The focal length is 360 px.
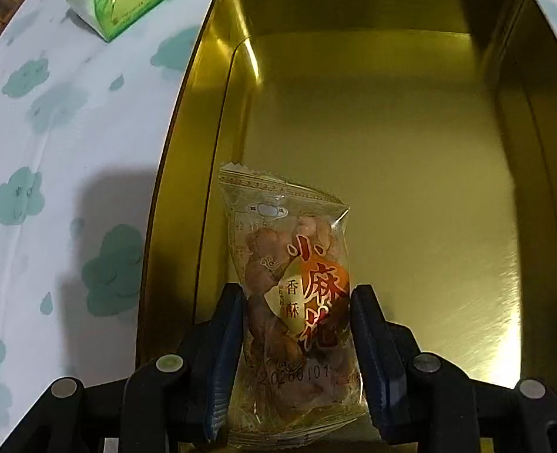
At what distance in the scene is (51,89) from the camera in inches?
9.16

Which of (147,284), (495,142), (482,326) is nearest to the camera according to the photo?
(147,284)

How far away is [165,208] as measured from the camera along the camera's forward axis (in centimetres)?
13.0

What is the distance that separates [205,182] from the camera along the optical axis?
165 mm

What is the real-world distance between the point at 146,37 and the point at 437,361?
10.41 inches

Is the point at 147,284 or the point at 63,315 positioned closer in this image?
the point at 147,284

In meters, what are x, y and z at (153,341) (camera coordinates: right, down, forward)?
(-0.044, 0.040, 0.116)

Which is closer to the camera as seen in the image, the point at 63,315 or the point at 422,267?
the point at 422,267

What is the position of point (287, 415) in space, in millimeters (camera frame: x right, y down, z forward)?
(2, 61, 105)

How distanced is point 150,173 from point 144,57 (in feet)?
0.315

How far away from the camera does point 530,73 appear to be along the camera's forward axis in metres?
0.149

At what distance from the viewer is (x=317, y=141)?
0.580 feet

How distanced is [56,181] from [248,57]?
0.475 feet

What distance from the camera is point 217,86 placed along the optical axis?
17.2 cm

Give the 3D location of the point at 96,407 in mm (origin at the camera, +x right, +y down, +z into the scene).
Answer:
(-44, 44, 71)

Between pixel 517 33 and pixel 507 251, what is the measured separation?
0.126m

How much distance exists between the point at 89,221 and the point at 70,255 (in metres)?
0.023

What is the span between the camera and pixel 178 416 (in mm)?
69

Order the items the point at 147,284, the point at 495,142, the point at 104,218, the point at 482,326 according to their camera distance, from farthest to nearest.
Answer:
1. the point at 104,218
2. the point at 495,142
3. the point at 482,326
4. the point at 147,284

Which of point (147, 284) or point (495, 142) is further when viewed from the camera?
point (495, 142)

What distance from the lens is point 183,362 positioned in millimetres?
80

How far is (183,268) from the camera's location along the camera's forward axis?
145 millimetres

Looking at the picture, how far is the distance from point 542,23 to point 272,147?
15.8cm
